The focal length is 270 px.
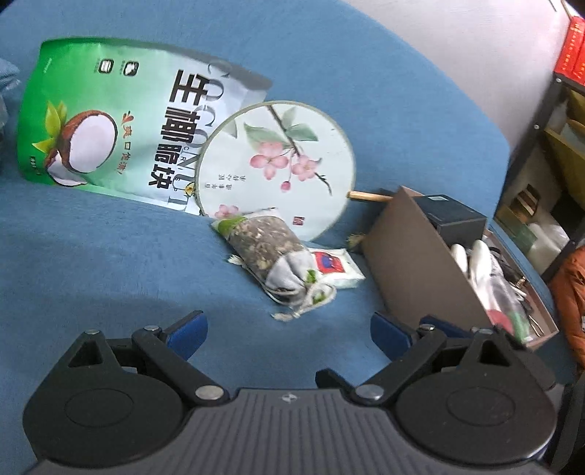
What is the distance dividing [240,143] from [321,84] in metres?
0.124

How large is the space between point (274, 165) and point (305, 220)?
0.091m

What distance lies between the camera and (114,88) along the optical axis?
0.202 meters

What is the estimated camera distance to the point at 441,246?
0.867ft

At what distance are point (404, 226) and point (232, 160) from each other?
0.228 m

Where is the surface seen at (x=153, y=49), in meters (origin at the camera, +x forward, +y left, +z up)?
(0.196, 0.137, 0.201)

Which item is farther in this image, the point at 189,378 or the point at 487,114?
the point at 487,114

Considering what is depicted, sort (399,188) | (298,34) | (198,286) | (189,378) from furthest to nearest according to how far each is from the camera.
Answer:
(399,188), (298,34), (198,286), (189,378)

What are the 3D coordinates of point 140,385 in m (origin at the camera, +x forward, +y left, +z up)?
(0.057, 0.038, -0.036)

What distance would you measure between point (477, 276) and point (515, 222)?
48.1 centimetres

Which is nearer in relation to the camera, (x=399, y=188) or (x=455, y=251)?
(x=455, y=251)

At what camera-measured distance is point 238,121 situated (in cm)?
27.5

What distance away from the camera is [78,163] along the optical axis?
0.227 meters

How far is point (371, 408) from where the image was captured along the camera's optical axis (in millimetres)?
53

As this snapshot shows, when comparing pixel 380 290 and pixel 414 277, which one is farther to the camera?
pixel 380 290

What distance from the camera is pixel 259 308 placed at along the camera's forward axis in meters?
0.242

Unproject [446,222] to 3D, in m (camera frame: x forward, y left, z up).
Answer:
(0.279, -0.185, 0.029)

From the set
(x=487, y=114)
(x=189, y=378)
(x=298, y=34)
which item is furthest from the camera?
(x=487, y=114)

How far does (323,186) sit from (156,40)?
28.1 centimetres

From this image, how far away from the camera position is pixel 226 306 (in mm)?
228

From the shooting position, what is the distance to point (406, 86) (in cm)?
31.8

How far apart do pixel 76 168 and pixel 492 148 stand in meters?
0.697

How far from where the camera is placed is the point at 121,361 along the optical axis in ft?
0.272
